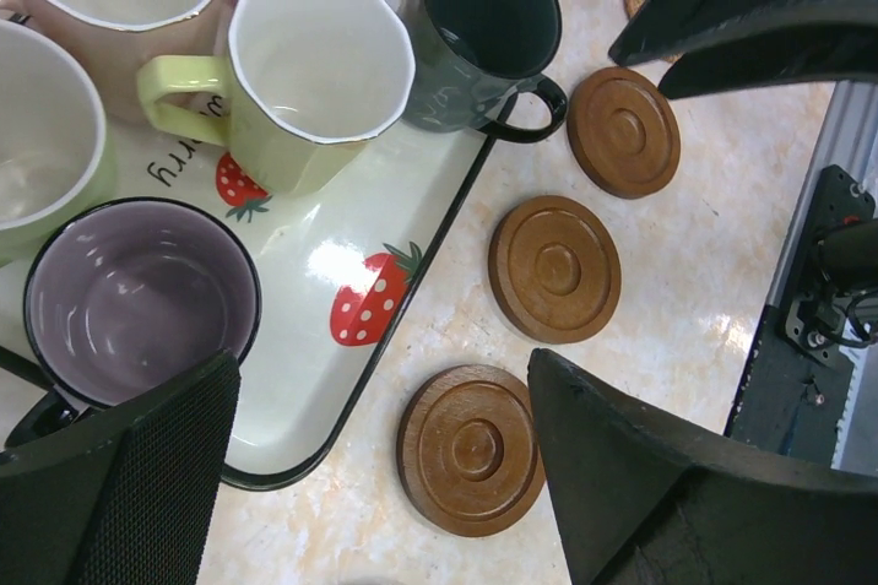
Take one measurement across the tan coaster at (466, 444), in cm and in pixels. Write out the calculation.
Physical size ≈ 10.8 cm
Edges: (451, 369), (484, 535)
Size in pixels = √((484 − 451)² + (535 − 369)²) = 169 px
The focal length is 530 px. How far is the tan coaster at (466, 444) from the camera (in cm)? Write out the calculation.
Depth = focal length × physical size / size in pixels = 530 × 10.8 / 169 = 33.9 cm
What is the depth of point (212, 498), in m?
0.13
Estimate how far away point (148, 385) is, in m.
0.28
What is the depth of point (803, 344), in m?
0.47
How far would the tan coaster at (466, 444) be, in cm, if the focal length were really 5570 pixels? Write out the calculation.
Depth = focal length × physical size / size in pixels = 5570 × 10.8 / 169 = 356.0 cm
